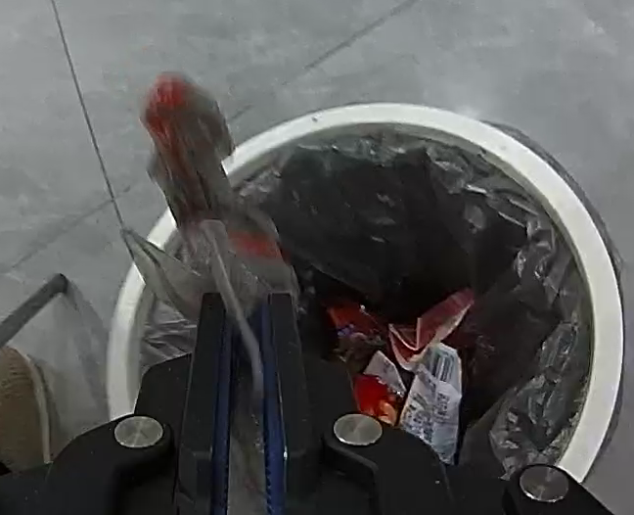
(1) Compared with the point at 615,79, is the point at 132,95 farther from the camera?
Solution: yes
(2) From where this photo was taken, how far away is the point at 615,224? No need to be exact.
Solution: approximately 502mm
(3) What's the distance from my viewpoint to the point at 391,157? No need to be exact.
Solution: approximately 294mm
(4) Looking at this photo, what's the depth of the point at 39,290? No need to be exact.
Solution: approximately 618mm
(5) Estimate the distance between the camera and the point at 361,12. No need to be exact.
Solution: approximately 691mm
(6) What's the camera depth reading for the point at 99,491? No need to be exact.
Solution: approximately 69mm
